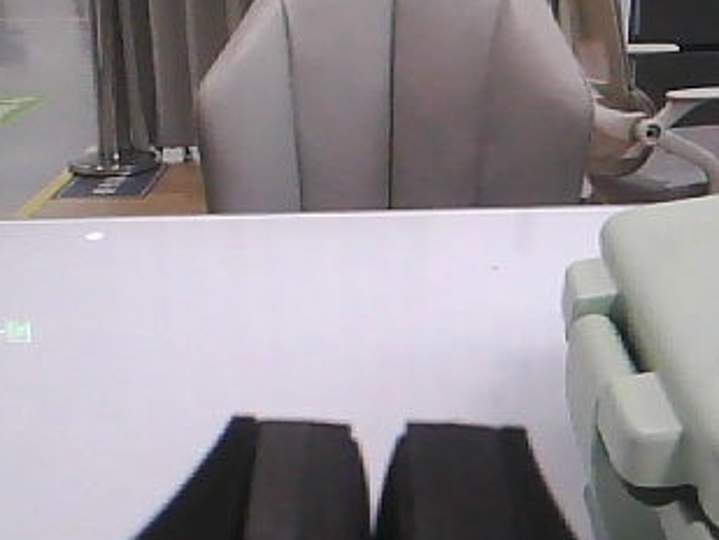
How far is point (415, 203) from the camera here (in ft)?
4.897

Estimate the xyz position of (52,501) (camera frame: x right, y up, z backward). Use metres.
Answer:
(-0.141, -0.106, -0.530)

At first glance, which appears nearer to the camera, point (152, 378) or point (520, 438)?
point (520, 438)

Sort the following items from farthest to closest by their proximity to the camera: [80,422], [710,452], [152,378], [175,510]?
[152,378]
[80,422]
[710,452]
[175,510]

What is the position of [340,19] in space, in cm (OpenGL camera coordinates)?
(-2.4, 32.0, -145.4)

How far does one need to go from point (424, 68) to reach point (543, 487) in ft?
4.527

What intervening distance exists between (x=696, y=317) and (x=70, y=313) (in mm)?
445

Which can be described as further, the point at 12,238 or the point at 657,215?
the point at 12,238

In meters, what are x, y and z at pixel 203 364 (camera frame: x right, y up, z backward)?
(-0.091, -0.055, -0.671)

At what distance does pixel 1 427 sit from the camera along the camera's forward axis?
0.602 metres

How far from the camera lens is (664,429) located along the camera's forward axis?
1.278ft

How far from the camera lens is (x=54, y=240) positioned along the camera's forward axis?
902 mm

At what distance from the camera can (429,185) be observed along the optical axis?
147.9cm

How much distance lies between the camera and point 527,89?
1382mm

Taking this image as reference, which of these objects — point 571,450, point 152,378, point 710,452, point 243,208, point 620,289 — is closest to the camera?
point 710,452

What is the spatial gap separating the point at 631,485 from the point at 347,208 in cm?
111.8

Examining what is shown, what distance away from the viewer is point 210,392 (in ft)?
2.080

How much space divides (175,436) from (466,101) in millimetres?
932

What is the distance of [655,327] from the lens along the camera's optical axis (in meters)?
0.452

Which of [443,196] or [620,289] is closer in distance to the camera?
[620,289]

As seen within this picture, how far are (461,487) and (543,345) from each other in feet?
1.910

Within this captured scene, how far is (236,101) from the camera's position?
54.61 inches

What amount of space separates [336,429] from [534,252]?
0.724 m
